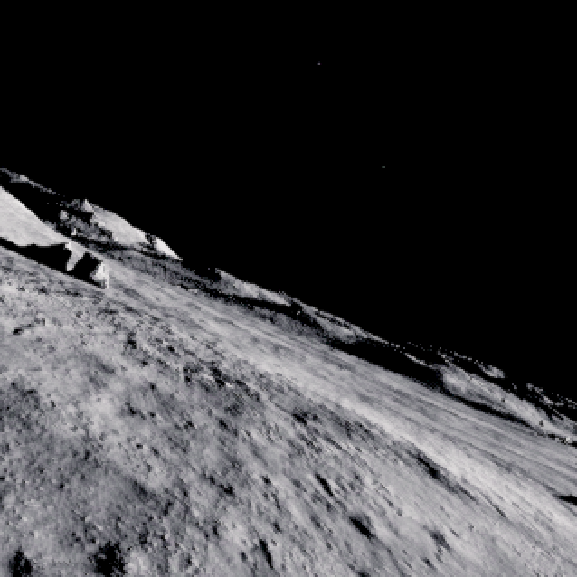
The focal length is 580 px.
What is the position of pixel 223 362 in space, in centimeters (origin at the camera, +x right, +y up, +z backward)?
(-287, -370, -2783)

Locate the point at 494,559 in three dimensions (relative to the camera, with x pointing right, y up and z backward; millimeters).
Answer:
(6010, -7955, -15404)

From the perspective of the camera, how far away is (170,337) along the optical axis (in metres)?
28.5

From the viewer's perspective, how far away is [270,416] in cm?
2015

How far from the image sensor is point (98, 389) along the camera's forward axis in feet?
50.8

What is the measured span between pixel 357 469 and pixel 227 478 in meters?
6.50

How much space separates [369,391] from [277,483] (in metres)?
49.3

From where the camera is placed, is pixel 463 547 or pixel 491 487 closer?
pixel 463 547

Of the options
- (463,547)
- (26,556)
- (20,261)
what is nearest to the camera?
(26,556)

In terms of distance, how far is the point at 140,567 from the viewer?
340 inches

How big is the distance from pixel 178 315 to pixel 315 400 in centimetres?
2922

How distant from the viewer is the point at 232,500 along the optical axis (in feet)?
39.1

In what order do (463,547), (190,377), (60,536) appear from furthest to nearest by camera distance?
(190,377) > (463,547) > (60,536)

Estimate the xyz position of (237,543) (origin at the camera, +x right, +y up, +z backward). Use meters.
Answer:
(-0.87, -4.65, -10.23)

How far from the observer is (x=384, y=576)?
37.8 ft

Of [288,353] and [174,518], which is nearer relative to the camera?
[174,518]

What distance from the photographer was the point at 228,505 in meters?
11.6

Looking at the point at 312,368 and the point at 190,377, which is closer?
the point at 190,377

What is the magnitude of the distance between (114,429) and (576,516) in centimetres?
2839

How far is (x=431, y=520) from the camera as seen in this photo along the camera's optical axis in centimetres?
1625

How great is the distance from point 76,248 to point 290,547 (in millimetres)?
78431

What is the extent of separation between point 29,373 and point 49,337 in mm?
4396

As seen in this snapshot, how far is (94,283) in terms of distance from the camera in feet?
150
